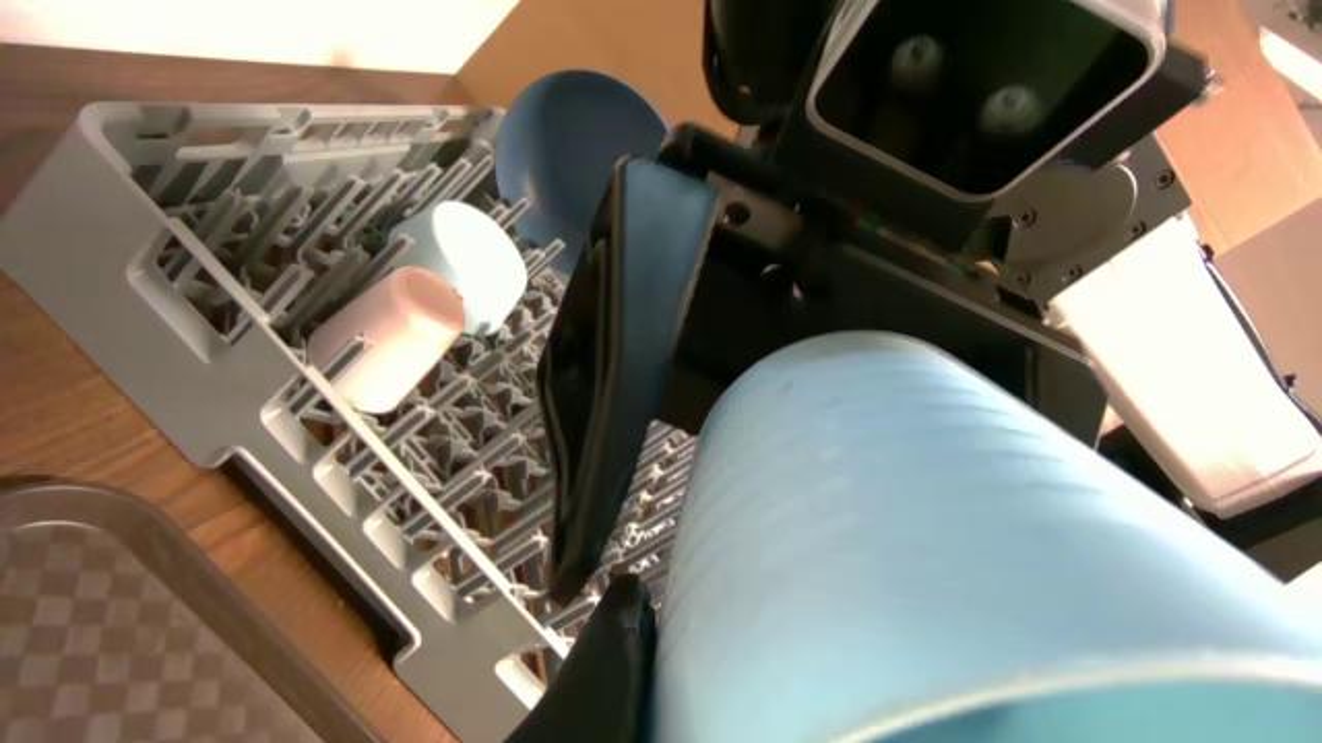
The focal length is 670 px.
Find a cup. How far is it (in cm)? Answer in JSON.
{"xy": [405, 316], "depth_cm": 41.4}
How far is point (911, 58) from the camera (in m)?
0.119
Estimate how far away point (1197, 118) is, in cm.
74.2
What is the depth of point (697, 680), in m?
0.062
